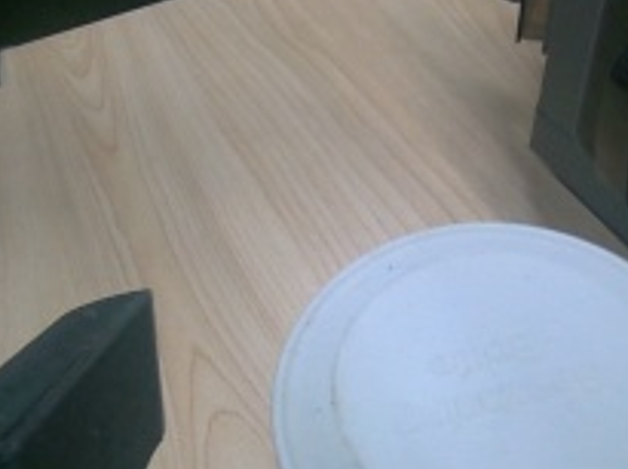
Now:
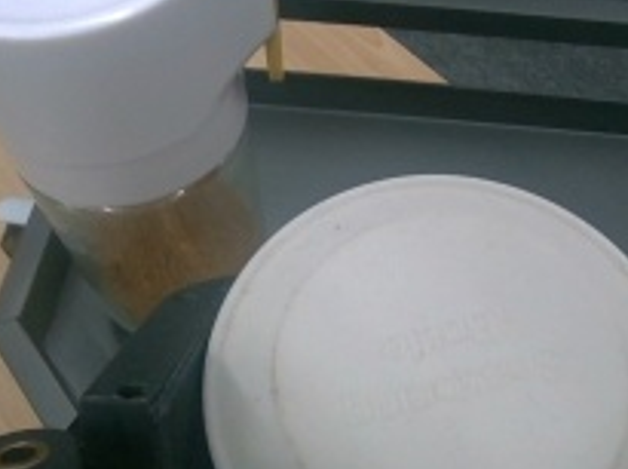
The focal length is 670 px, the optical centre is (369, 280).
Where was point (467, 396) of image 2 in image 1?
moved
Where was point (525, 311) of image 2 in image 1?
moved
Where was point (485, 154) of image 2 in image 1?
out of view
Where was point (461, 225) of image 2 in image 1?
moved
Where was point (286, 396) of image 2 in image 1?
moved
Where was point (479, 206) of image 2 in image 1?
moved
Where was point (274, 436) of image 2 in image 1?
moved
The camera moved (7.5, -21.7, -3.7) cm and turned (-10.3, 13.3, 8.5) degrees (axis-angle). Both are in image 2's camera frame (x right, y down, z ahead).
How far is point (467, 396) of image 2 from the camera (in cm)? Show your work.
In image 1: it moved, so can't triangulate
Depth by eye: about 7.8 cm
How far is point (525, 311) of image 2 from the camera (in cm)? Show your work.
In image 1: it moved, so can't triangulate
Depth by eye: about 8.4 cm
